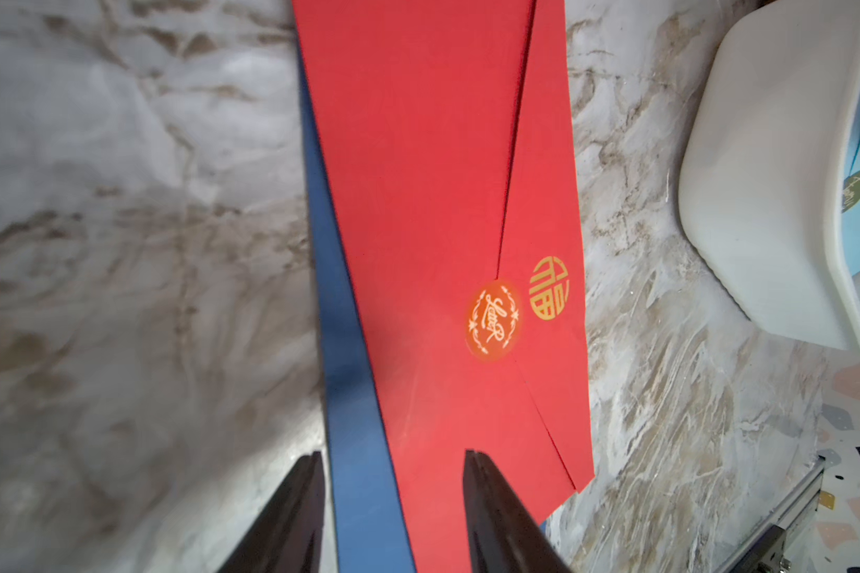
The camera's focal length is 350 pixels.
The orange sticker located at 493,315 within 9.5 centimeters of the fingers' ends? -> Yes.
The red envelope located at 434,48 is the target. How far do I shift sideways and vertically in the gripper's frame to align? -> 1.3 centimeters to the right; 9.7 centimeters up.
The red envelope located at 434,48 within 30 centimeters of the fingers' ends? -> Yes.
